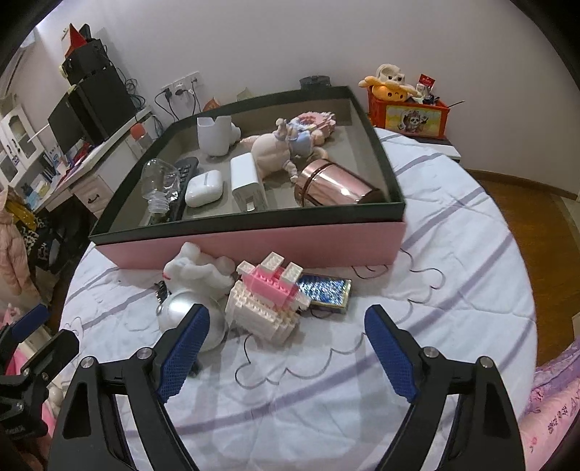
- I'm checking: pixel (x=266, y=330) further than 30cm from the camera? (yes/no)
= no
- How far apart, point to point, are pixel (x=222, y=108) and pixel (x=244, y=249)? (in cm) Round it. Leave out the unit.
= 25
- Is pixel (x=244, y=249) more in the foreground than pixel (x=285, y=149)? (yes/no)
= yes
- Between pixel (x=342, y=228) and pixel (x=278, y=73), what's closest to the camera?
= pixel (x=342, y=228)
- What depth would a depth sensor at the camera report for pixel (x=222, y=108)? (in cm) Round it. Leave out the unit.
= 27
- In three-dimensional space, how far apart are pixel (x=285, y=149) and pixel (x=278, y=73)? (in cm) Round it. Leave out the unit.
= 91
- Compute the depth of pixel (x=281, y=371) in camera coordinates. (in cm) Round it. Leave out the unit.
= 12
